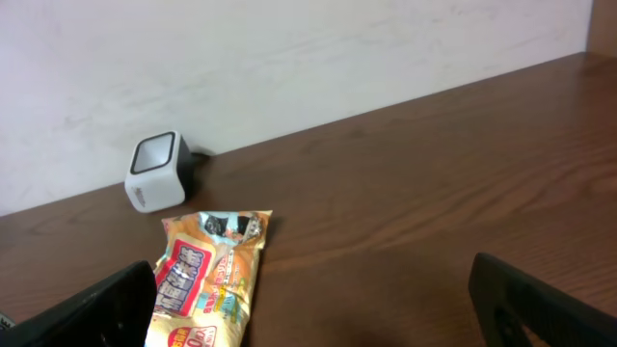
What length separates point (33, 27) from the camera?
0.495 metres

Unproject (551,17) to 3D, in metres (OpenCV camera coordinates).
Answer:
(0.422, -0.265, 0.532)

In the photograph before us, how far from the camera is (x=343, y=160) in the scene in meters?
0.469

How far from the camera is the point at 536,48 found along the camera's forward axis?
1.822 feet

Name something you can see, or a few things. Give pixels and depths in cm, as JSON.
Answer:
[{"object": "scanner", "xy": [156, 172], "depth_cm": 47.0}, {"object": "packet", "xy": [207, 280], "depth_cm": 29.6}]

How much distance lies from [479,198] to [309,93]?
344mm

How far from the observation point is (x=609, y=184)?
0.296 m

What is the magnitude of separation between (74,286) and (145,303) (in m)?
0.403

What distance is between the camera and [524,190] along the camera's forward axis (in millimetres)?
319

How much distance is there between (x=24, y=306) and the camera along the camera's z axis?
38.7cm

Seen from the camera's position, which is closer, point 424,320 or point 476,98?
point 424,320

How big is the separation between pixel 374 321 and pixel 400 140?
29.4 centimetres

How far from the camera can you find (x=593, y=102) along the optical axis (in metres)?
0.419

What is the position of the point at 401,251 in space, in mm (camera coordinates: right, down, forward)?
(92, 75, 299)

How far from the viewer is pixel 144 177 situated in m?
0.469

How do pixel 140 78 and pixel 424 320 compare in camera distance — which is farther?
pixel 140 78

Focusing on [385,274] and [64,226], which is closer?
[385,274]

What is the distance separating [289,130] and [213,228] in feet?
1.039
